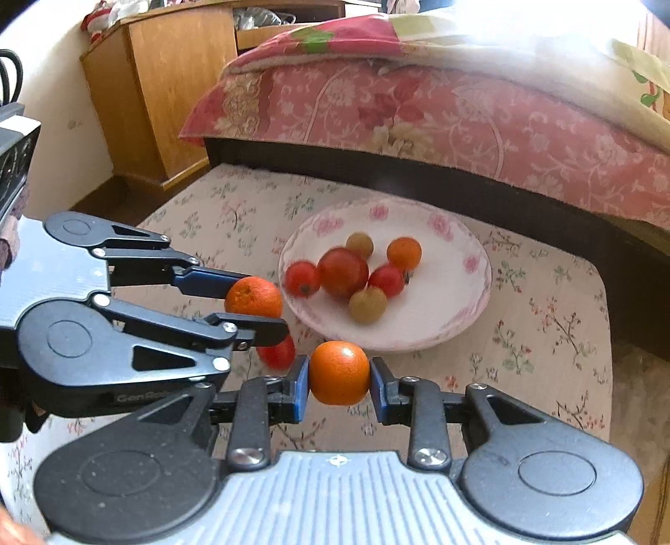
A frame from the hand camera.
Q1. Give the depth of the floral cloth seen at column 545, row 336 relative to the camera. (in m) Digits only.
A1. 0.230

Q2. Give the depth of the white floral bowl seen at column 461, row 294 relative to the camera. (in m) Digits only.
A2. 0.252

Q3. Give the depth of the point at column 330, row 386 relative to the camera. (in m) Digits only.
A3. 0.129

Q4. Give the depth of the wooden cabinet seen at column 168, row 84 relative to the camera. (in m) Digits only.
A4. 0.615

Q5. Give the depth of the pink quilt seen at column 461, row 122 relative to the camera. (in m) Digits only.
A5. 0.289

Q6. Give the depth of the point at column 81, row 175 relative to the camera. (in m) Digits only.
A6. 0.826

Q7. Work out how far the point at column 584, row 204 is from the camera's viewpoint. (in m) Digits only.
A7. 0.252

